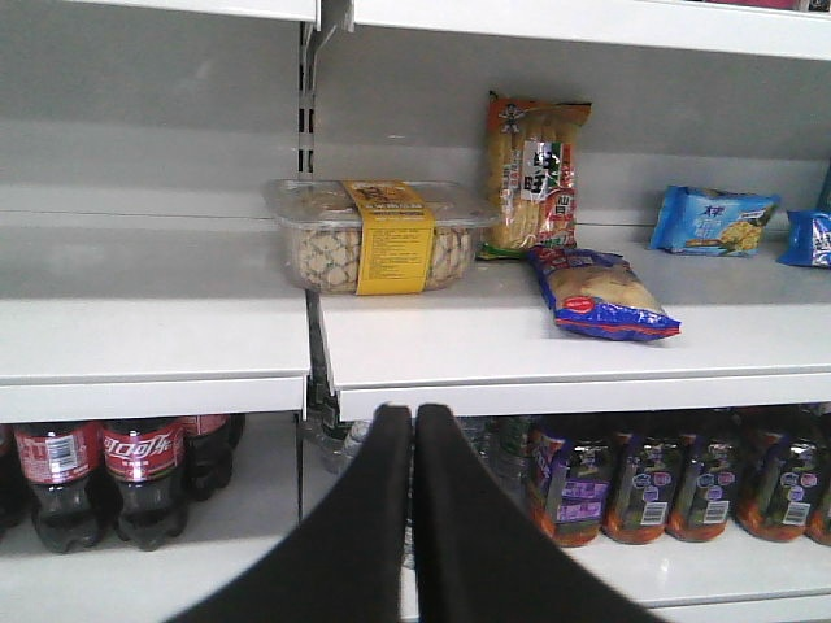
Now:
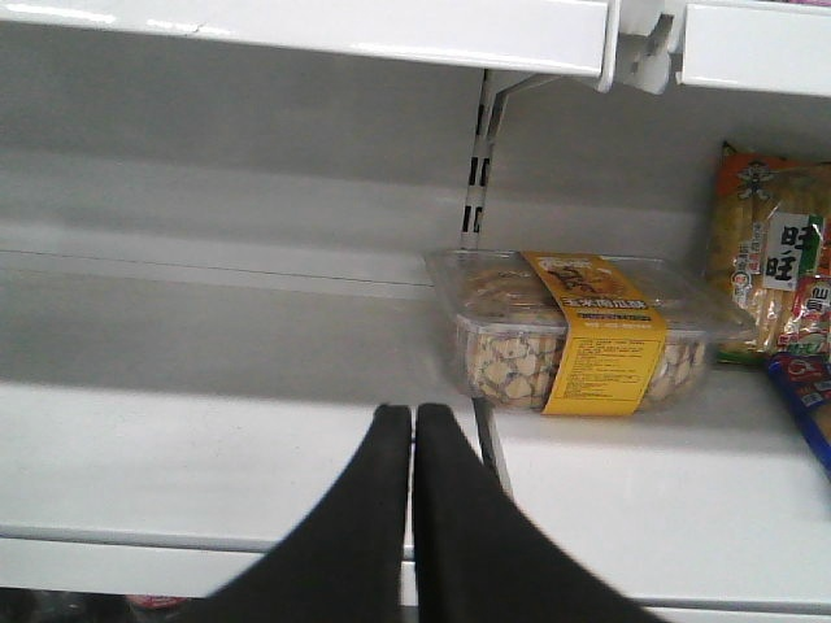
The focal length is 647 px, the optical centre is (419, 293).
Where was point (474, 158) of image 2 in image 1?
[301, 110]
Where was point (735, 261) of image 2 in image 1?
[502, 180]
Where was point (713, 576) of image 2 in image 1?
[457, 369]
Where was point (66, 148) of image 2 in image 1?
out of view
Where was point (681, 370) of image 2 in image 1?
[453, 255]
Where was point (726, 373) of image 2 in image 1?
[502, 265]
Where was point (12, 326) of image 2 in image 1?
out of view
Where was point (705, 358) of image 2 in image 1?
[470, 245]
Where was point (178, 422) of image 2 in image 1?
[62, 316]
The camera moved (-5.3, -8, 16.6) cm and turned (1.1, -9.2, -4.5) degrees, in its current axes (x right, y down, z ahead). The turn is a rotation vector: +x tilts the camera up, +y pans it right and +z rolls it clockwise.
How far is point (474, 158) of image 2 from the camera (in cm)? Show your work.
Match in image 1: (301, 110)
Lens distortion: small
Corrected for the turn = (301, 110) rotated by (-1.1, 9.2, 4.5) degrees = (420, 121)
Disparity in x = 420 - 474 = -54 px
Pixels from centre = 420 - 419 = 1 px
Depth = (focal length * move right - pixels from centre * move ahead) / disparity = (647 * (-5.3) - 1 * 16.6) / (-54) = (-3429.1 - 16.6) / (-54) = -3445.7 / (-54) = 63.8 cm
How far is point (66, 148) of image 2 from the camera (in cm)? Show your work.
Match in image 1: out of view, so can't triangulate
Estimated depth ~ 61.2 cm
